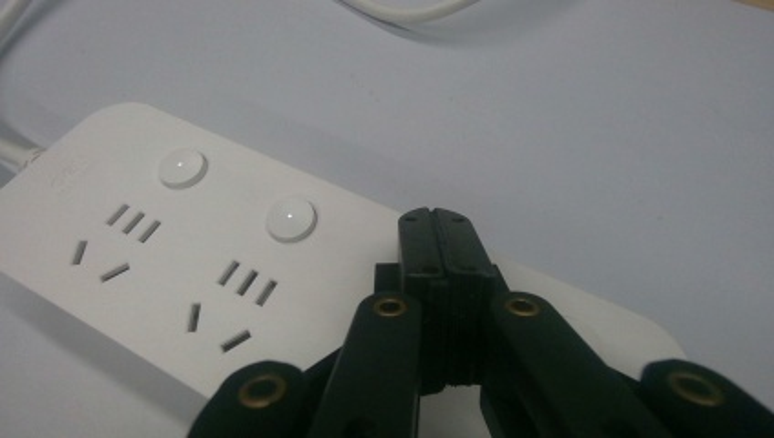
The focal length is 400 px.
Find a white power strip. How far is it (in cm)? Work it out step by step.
Position in the image: (203, 250)
Endpoints: (142, 354), (233, 143)
Size in the image = sqrt((233 - 142)^2 + (354 - 143)^2) = 230 px
Physical size: about 6.8 cm
Depth = focal length * physical size / size in the image = 400 * 6.8 / 230 = 11.8 cm
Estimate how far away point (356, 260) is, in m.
0.11
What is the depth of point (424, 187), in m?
0.16
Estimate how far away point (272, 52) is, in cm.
20.0
